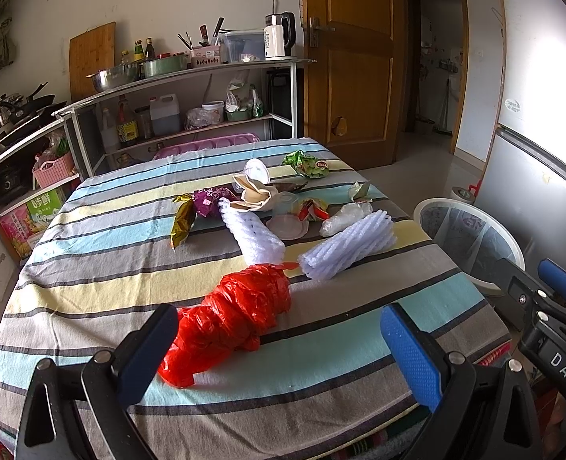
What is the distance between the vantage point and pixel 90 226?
296 millimetres

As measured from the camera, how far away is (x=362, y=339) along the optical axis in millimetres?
169

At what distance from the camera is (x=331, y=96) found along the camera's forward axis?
1.206 m

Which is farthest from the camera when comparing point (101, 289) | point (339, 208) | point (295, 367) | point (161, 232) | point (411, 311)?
point (339, 208)

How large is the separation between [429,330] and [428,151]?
8.143 feet

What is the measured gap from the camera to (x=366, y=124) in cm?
140.9

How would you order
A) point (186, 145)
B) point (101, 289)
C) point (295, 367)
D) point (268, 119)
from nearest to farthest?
1. point (295, 367)
2. point (101, 289)
3. point (186, 145)
4. point (268, 119)

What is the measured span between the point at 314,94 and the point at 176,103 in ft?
2.393

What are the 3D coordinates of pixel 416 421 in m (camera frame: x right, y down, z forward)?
(0.093, 0.131, 0.110)

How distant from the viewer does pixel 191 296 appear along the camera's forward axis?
20.7 centimetres

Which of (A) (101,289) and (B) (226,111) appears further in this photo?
(B) (226,111)

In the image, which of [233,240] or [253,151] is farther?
[253,151]

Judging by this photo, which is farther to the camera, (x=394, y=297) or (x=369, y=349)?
(x=394, y=297)

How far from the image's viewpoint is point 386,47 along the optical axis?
1115 mm

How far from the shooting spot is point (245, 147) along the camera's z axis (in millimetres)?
512

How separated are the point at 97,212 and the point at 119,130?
96.7 centimetres

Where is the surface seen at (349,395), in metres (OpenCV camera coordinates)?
(0.046, 0.112, 0.134)

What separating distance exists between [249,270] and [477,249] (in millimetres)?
498

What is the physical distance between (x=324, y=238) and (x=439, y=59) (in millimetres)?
3832

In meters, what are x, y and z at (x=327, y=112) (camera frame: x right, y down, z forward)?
(0.256, -0.665, 1.264)

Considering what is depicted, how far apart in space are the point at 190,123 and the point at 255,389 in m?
1.319

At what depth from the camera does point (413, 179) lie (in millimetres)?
1542

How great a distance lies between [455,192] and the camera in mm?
905
